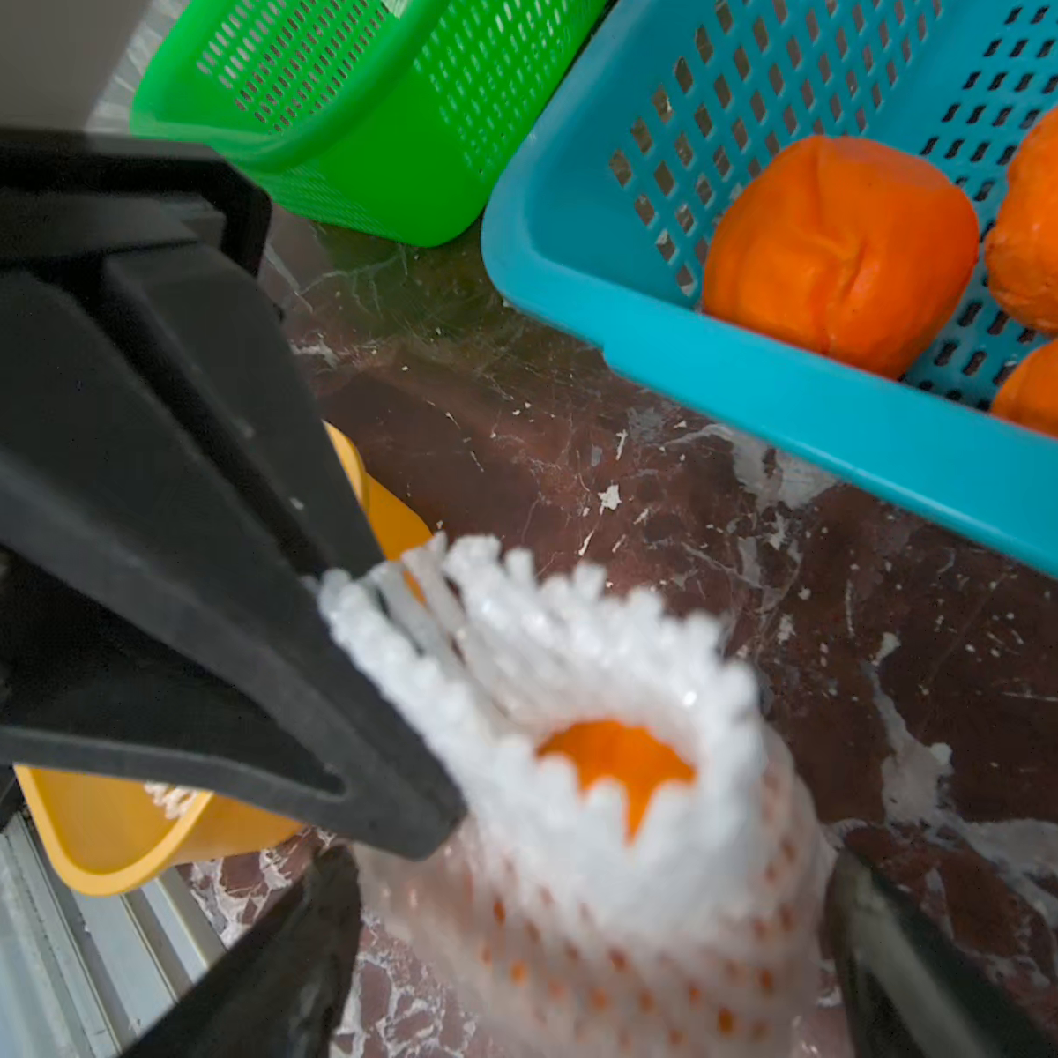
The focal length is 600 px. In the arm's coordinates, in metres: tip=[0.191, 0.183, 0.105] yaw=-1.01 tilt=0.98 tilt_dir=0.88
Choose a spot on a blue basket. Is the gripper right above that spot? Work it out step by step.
Blue basket: at (696, 85)
Spot straight below the gripper: (588, 872)
Offset right in the image ≈ 0.028 m
Offset up in the image ≈ 0.190 m
Image right, in the arm's axes = (cos(yaw), sin(yaw)) = (cos(-1.01), sin(-1.01)) = (0.532, -0.847)
Image up, in the arm's axes = (-sin(yaw), cos(yaw)) = (0.847, 0.532)
Move = offset right × image right + offset up × image up = 0.028 × (0.532, -0.847) + 0.190 × (0.847, 0.532) = (0.176, 0.077) m
New position = tip + move = (0.191, 0.183) + (0.176, 0.077) = (0.367, 0.260) m
Distance to move = √(0.176² + 0.077²) = 0.192 m
Lined up (within 0.02 m)? 0.192 ≥ 0.02, so no
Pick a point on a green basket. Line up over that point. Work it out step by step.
Green basket: at (372, 104)
Spot straight below the gripper: (588, 872)
Offset right in the image ≈ -0.100 m
Offset up in the image ≈ 0.258 m
Image right, in the arm's axes = (cos(yaw), sin(yaw)) = (cos(-1.01), sin(-1.01)) = (0.532, -0.847)
Image up, in the arm's axes = (-sin(yaw), cos(yaw)) = (0.847, 0.532)
Move = offset right × image right + offset up × image up = -0.100 × (0.532, -0.847) + 0.258 × (0.847, 0.532) = (0.165, 0.222) m
New position = tip + move = (0.191, 0.183) + (0.165, 0.222) = (0.356, 0.405) m
Distance to move = √(0.165² + 0.222²) = 0.277 m
Lined up before the move (within 0.02 m)? 0.277 ≥ 0.02, so no
